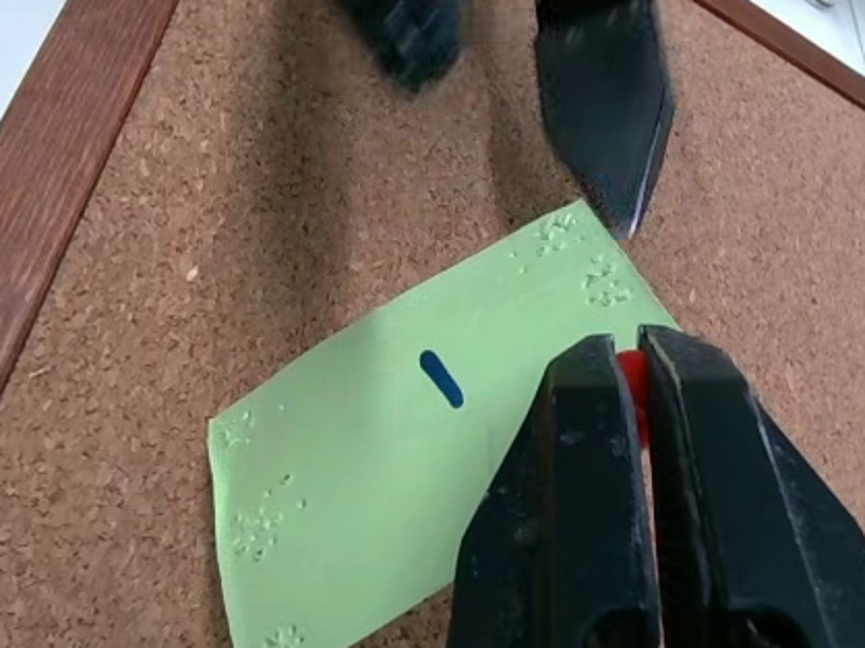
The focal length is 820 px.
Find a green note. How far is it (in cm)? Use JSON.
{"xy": [350, 475], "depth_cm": 11.5}
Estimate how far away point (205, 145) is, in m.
0.164
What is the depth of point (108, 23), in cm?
16.1
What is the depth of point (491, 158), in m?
0.208
